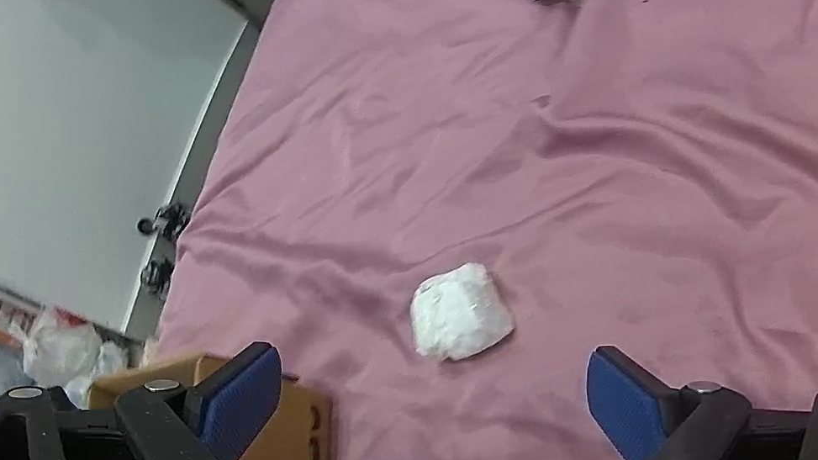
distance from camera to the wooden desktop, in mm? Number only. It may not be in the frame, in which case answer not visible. not visible
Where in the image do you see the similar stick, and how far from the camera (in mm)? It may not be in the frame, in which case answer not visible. not visible
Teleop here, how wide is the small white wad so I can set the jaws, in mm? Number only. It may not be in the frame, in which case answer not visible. 46
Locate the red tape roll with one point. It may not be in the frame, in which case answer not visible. not visible
